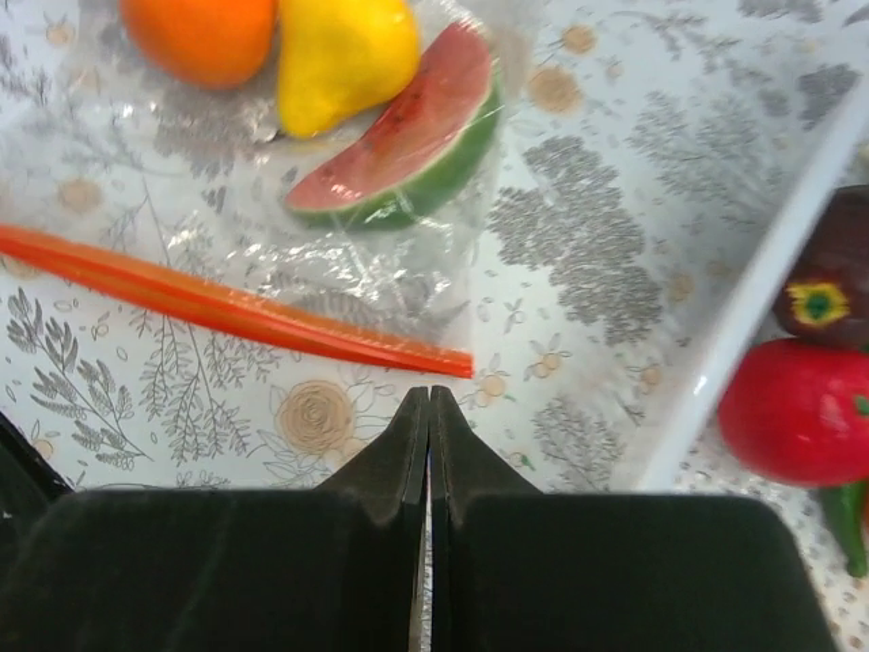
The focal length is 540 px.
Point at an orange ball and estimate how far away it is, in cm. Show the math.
Pixel: (212, 44)
Opposite edges: (137, 44), (270, 44)
Size in pixels = 270 - 137 = 133 px
Physical size ≈ 6.3 cm
Distance = focal length * physical size / size in pixels = 540 * 6.3 / 133 = 25.6 cm
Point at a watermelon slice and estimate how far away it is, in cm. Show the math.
Pixel: (427, 146)
Opposite edges: (342, 225), (494, 65)
Size in pixels = sqrt((494 - 342)^2 + (225 - 65)^2) = 221 px
Physical size ≈ 11.5 cm
Distance = focal length * physical size / size in pixels = 540 * 11.5 / 221 = 28.1 cm
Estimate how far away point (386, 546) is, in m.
0.04
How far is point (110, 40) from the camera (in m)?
0.29
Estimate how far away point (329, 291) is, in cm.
29.4
